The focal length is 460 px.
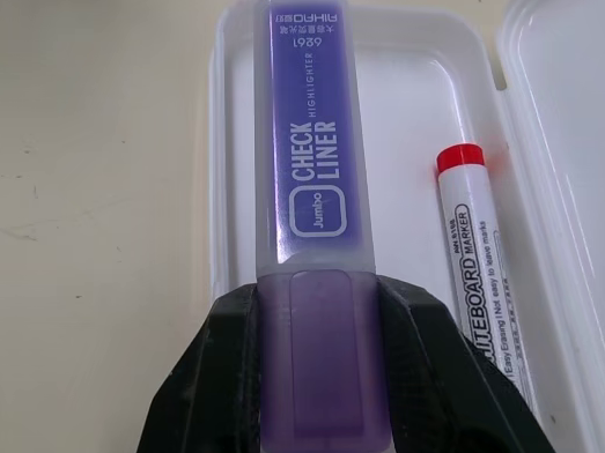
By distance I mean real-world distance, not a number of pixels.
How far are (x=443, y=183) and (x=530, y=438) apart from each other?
0.324 feet

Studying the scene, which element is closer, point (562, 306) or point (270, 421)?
point (270, 421)

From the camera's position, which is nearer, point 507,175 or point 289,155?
point 289,155

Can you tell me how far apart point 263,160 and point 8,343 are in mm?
81

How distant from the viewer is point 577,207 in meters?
0.136

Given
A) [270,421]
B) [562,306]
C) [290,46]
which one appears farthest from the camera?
[562,306]

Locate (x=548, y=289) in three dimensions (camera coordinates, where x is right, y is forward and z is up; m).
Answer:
(0.072, 0.136, -0.019)

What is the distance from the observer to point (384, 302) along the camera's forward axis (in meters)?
0.088

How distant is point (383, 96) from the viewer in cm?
16.4

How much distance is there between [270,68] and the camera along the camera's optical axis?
10.5cm

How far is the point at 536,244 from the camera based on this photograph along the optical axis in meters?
0.141

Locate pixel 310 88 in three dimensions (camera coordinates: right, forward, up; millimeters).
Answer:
(2, 104, 31)

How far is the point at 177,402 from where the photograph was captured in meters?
0.062

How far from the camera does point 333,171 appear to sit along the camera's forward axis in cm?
9.8

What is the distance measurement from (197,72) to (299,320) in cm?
10.1

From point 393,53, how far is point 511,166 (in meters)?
0.060

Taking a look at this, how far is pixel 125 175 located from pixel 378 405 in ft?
0.320

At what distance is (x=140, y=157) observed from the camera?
137 millimetres

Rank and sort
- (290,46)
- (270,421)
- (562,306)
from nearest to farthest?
(270,421) → (290,46) → (562,306)

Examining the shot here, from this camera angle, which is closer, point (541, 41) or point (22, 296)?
point (22, 296)

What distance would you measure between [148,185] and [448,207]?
0.093 m

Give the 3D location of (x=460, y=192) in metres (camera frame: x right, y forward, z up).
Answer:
(0.048, 0.143, 0.010)

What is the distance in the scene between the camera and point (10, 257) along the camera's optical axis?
11.9 centimetres
